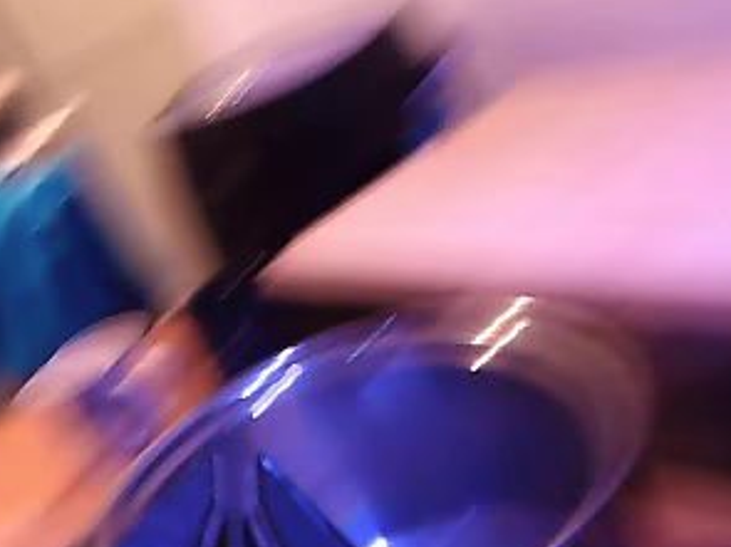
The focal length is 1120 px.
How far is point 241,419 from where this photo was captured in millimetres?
581

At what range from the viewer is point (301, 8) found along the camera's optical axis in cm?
111.6

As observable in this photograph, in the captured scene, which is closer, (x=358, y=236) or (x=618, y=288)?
(x=618, y=288)

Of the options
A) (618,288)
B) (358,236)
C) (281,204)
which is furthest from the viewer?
(281,204)

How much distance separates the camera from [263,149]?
89.8 centimetres

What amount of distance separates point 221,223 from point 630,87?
35.5 cm

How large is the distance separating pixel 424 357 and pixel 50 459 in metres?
0.441

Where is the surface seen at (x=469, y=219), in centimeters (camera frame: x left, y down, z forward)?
(-5.9, -3.1, 65.9)

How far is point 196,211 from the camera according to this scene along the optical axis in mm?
962

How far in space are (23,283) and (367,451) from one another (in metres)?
0.730

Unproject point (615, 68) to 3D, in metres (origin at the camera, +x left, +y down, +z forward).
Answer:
(-0.194, -0.162, 0.919)

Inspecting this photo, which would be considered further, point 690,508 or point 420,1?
point 420,1

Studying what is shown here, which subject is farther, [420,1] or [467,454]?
[420,1]

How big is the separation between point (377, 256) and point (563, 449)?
6.86 inches

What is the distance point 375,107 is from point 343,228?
226mm

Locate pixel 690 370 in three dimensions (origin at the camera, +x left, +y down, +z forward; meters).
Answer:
(-0.151, 0.045, 0.560)

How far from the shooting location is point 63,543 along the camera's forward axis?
2.512ft

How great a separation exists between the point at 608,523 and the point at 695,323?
117 mm

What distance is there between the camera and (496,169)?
0.719m

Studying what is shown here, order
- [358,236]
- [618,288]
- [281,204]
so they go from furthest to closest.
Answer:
[281,204]
[358,236]
[618,288]

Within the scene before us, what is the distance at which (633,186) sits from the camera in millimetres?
620

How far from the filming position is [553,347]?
1.715 ft

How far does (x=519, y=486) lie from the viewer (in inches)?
22.75
